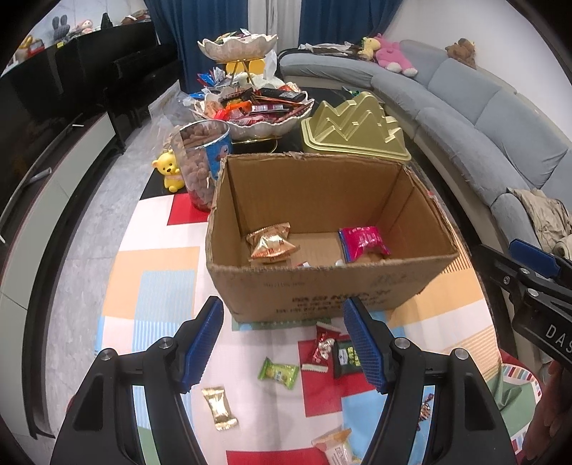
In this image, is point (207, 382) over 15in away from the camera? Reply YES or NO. NO.
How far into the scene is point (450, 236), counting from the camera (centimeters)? Looks like 18.1cm.
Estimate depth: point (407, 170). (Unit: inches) Its depth is about 9.6in.
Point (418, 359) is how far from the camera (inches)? Maybe 2.4in.
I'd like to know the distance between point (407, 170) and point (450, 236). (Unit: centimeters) It comes to 10.9cm.
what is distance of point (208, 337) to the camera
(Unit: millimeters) Maybe 91mm.
